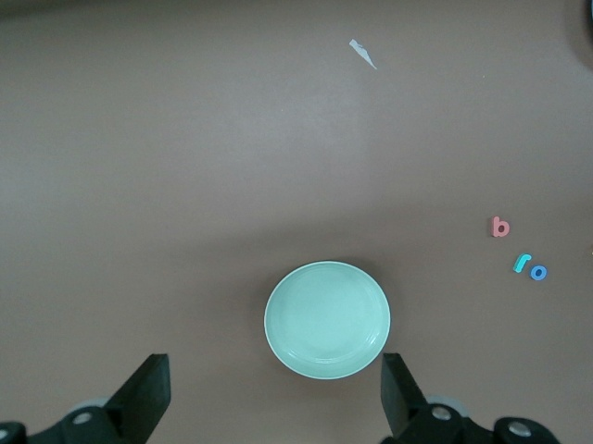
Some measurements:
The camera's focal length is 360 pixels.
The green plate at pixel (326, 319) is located 16.9 inches from the end effector's fingertips.
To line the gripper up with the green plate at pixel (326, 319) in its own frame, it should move 2.1 inches to the right and 4.9 inches down.
